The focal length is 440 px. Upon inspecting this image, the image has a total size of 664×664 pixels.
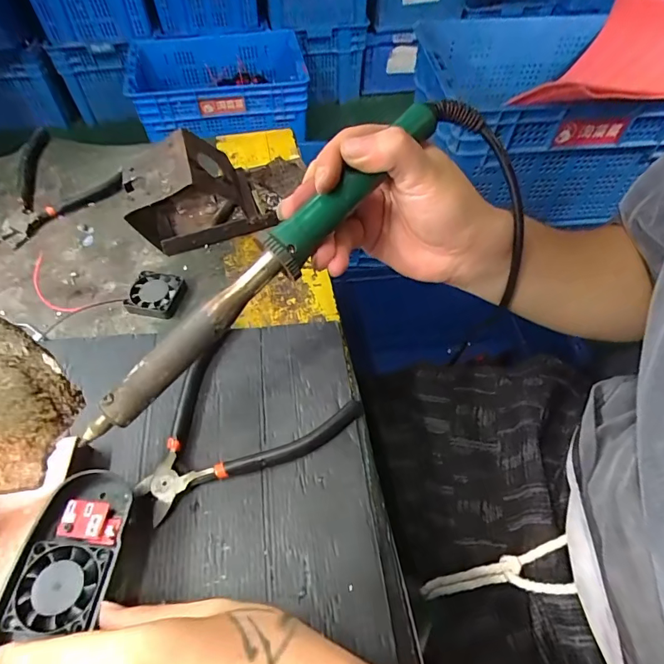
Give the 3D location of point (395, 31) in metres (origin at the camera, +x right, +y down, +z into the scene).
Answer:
(0.248, -1.169, 1.725)

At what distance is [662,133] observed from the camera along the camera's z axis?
0.890 meters

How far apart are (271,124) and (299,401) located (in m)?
1.442

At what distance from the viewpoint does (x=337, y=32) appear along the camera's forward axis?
1678 mm

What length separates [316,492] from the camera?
0.287 metres

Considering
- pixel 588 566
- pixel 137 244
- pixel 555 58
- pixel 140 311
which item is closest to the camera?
pixel 588 566

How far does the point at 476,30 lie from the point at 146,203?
40.41 inches

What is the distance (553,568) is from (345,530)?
0.179 metres

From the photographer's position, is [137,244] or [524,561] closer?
[524,561]

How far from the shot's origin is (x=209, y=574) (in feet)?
0.852

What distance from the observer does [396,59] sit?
184.6 centimetres

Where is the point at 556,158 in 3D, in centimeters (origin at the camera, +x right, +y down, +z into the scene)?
(46.9, -36.3, 92.3)

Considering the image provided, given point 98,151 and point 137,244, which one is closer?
point 137,244

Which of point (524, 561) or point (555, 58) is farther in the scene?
point (555, 58)

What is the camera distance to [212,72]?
161.5cm

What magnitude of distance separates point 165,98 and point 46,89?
54.2cm

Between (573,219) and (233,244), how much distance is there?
3.138 feet

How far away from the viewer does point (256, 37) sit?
62.00 inches

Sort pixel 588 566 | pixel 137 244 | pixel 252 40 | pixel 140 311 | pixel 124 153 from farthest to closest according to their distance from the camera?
pixel 252 40, pixel 124 153, pixel 137 244, pixel 140 311, pixel 588 566

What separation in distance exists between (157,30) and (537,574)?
1.863 metres

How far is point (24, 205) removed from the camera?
427 mm

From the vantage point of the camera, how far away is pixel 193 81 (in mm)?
1656

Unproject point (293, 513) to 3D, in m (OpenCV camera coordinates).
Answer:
(-0.024, 0.115, 0.279)
